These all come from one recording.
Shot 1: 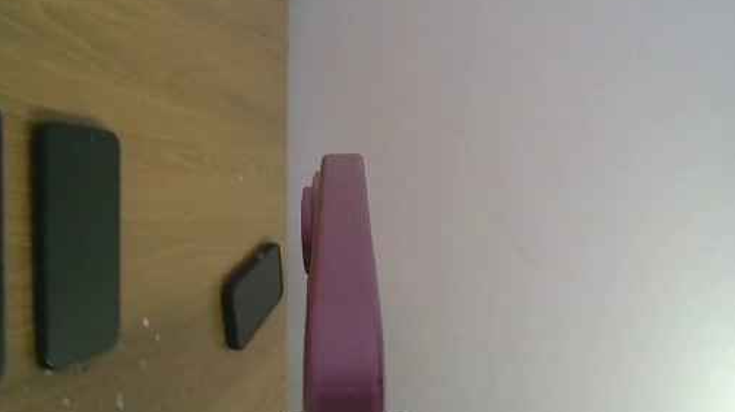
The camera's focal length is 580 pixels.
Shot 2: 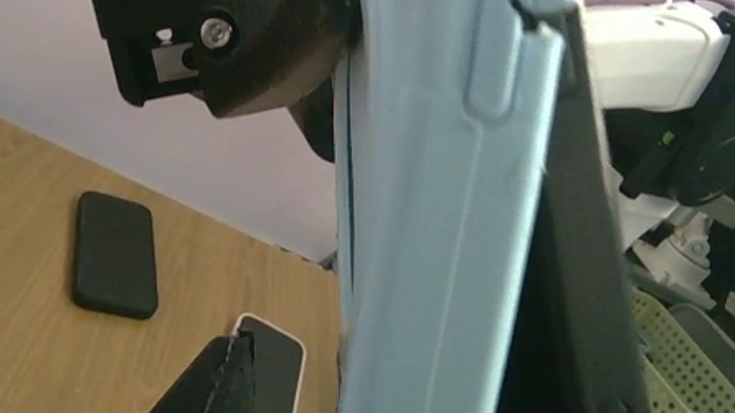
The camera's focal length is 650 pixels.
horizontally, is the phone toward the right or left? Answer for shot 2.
left
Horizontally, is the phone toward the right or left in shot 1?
left
